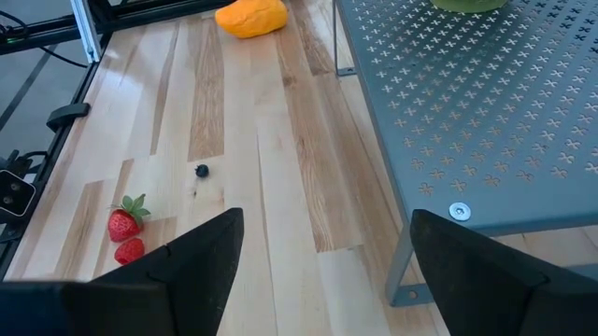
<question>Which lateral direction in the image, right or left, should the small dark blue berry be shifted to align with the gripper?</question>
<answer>right</answer>
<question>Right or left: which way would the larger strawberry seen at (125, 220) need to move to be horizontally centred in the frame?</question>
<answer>right</answer>
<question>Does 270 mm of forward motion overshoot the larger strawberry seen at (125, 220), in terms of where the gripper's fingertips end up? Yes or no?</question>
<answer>yes</answer>
